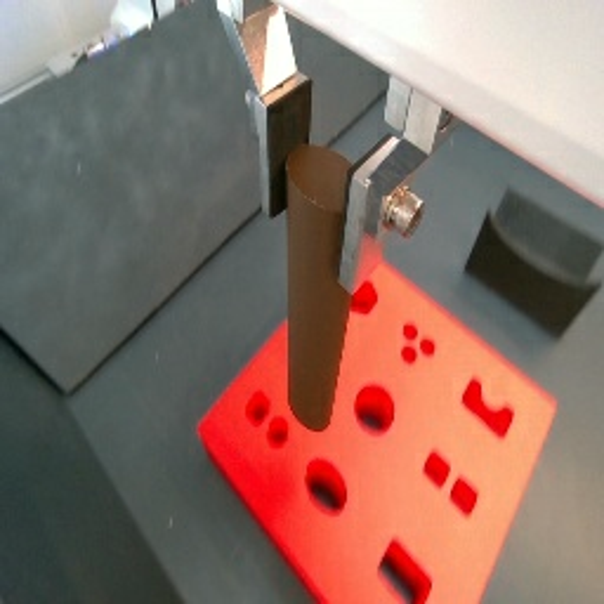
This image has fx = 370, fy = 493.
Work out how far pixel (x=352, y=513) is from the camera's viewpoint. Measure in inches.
11.5 inches
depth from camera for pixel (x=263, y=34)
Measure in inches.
5.1 inches
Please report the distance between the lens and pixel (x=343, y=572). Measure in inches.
10.7 inches
